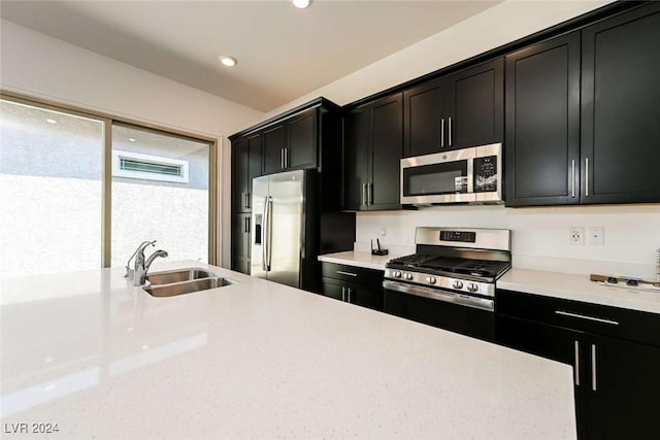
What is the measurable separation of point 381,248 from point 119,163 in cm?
290

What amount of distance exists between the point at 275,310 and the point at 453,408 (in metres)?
0.75

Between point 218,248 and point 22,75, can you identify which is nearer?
point 22,75

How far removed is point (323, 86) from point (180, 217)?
2.38 meters

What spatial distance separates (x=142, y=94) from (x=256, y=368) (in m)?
3.36

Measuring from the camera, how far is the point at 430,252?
94.0 inches

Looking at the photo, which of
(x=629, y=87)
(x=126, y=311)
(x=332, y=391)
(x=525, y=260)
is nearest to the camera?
(x=332, y=391)

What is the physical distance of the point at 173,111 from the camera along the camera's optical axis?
3137 millimetres

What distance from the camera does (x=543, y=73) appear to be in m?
1.65

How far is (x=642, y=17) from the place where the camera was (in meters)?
1.36

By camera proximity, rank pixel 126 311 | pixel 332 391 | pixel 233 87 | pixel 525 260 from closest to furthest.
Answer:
pixel 332 391 < pixel 126 311 < pixel 525 260 < pixel 233 87

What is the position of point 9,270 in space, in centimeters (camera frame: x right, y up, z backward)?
(-273, -43, -229)

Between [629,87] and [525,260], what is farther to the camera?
[525,260]

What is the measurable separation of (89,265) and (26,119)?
1395 mm

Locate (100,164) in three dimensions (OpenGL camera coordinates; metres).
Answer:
(-2.32, 0.56, -2.73)

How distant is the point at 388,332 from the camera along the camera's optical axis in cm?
90

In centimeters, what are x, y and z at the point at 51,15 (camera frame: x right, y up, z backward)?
(-219, 160, -212)

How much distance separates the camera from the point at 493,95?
72.5 inches

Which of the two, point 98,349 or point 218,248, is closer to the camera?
point 98,349

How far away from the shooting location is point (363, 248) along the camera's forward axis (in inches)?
116

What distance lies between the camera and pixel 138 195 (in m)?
2.98

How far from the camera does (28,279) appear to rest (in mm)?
1642

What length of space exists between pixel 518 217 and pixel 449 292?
0.83m
